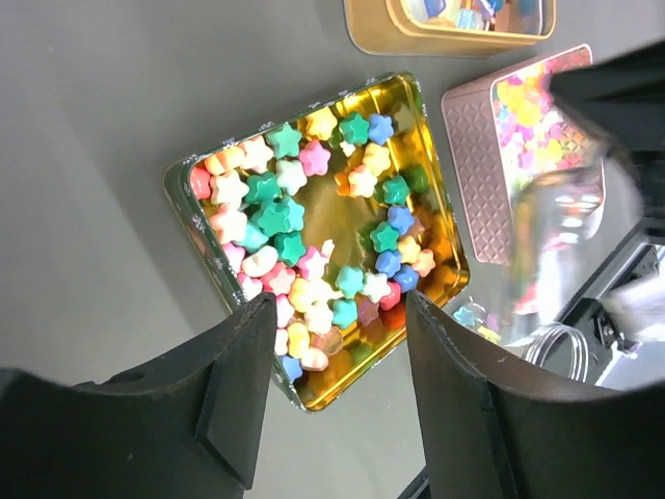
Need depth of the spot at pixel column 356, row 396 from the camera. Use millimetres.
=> 339 mm
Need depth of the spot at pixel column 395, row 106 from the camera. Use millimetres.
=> 295 mm
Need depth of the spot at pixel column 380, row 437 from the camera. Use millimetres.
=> 360 mm
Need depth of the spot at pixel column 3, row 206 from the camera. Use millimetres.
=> 197 mm
